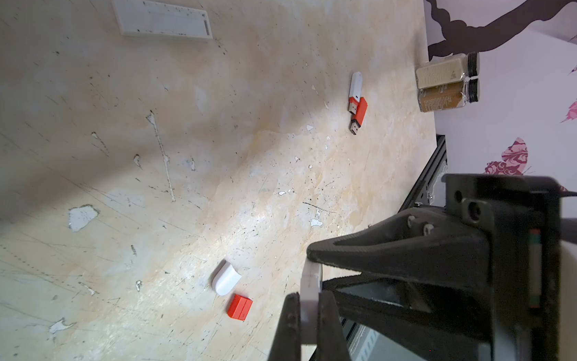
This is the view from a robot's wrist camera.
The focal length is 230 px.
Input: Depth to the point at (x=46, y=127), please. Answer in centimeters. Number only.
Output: 13
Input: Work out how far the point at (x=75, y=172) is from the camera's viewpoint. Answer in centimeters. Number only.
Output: 13
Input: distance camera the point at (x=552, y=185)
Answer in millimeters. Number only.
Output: 83
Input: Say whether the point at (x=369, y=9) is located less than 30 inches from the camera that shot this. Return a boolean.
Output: True
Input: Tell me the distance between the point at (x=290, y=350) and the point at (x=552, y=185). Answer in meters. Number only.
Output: 0.11
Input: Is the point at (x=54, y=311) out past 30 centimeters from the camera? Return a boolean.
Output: False
